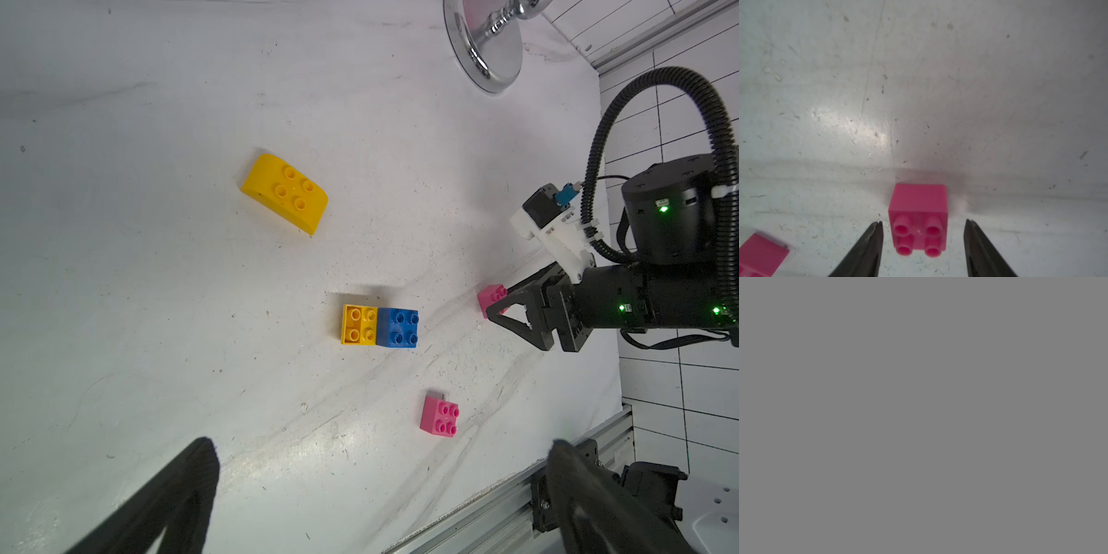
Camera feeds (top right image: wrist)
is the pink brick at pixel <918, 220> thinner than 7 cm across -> Yes.
